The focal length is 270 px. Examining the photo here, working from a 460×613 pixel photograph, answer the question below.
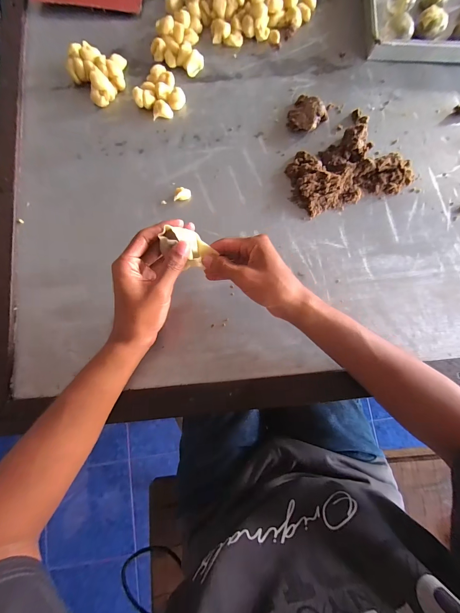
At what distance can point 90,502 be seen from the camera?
959 millimetres

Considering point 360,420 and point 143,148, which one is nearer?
point 143,148

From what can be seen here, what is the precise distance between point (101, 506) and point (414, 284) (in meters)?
1.176

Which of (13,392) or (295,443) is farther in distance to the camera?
(295,443)

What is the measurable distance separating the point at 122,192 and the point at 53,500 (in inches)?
15.11

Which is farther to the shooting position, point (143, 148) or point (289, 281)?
point (143, 148)

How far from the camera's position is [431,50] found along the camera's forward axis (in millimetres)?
403

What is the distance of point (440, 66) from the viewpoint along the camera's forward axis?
0.419 meters

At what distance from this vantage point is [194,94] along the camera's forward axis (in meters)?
0.415

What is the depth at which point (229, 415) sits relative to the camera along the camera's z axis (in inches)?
16.49

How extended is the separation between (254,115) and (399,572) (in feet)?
1.762

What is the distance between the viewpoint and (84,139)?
0.399m

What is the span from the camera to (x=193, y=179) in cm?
39.1

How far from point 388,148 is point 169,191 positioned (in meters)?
0.328

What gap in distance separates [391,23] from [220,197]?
0.378 metres

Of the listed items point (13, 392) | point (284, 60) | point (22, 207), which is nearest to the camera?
point (13, 392)

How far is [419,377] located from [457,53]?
492 millimetres

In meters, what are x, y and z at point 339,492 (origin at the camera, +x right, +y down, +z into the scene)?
(0.126, 0.214, 0.313)

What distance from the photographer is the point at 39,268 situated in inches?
14.33

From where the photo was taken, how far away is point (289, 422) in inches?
16.67

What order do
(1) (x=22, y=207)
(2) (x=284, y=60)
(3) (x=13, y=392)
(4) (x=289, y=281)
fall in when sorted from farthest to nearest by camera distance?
1. (2) (x=284, y=60)
2. (1) (x=22, y=207)
3. (3) (x=13, y=392)
4. (4) (x=289, y=281)

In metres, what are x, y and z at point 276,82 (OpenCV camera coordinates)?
(0.072, -0.344, 0.419)

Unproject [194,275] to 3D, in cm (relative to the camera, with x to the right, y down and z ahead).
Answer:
(-4.7, -4.2, 36.4)
